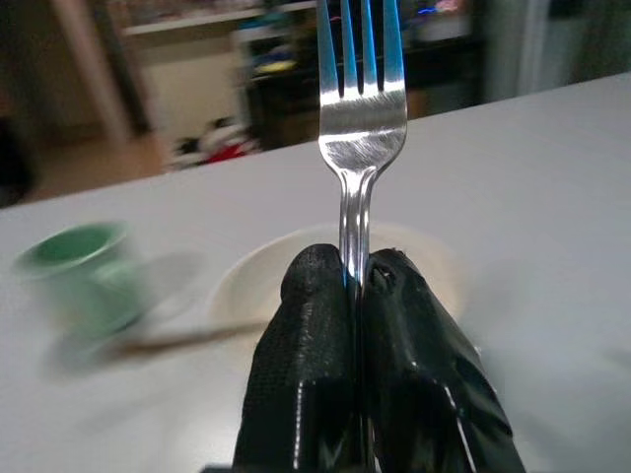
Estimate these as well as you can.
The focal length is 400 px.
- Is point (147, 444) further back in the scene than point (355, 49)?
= yes
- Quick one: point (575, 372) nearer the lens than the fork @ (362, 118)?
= no
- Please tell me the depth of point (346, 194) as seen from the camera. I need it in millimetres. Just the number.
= 111
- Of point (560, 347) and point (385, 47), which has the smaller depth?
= point (385, 47)
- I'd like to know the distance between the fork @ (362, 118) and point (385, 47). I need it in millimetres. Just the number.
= 24
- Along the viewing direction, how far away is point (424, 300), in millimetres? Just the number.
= 72
